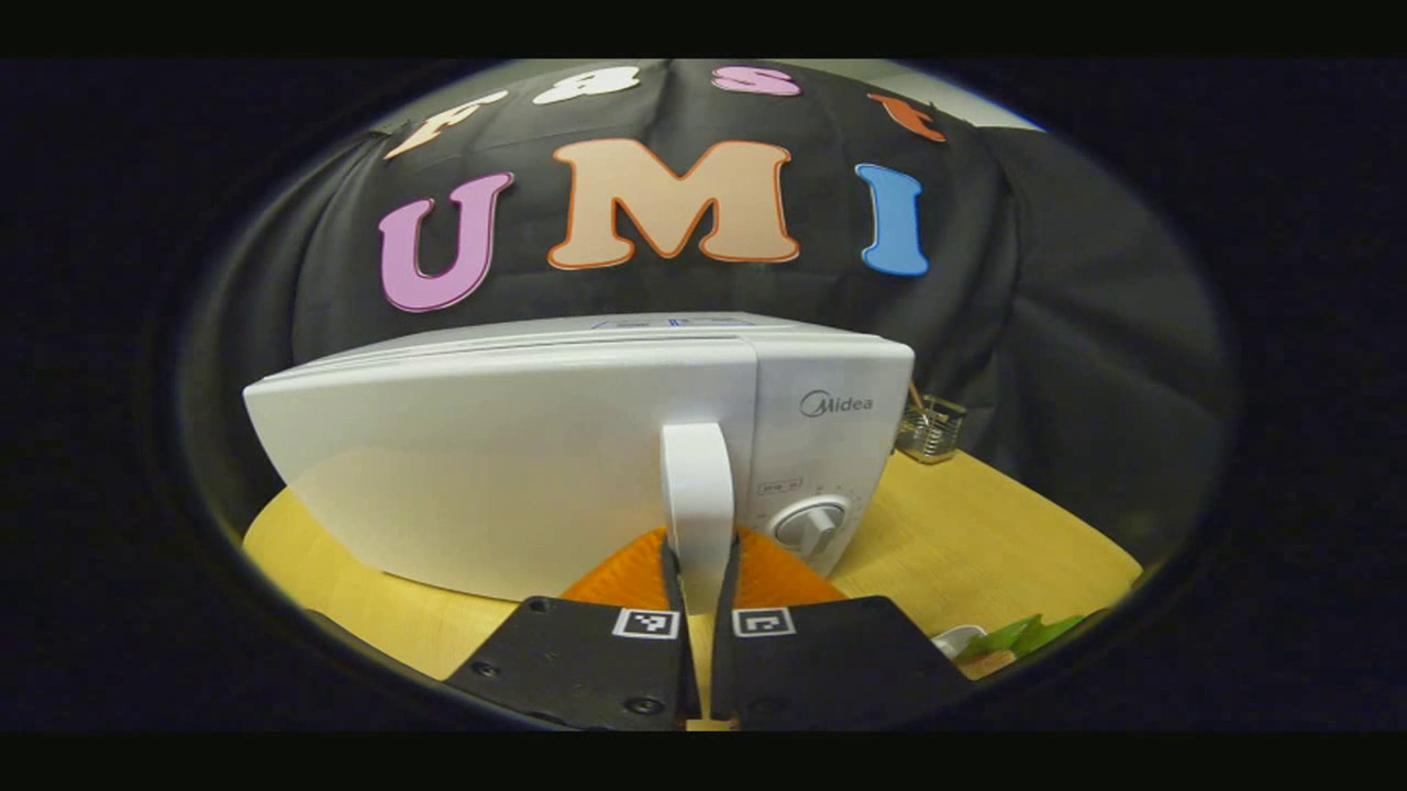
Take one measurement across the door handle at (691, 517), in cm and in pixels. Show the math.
Real size ≈ 2.2 cm
Opposite edges: (667, 520), (734, 514)
Size in the image = √((734 − 667)² + (520 − 514)²) = 67 px
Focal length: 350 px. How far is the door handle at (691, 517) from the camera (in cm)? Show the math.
Depth = focal length × real size / size in the image = 350 × 2.2 / 67 = 11.5 cm
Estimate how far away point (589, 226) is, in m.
0.426
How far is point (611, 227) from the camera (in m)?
0.433
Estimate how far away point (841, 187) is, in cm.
44.0
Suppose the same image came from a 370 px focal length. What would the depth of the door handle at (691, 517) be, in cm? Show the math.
Depth = focal length × real size / size in the image = 370 × 2.2 / 67 = 12.1 cm
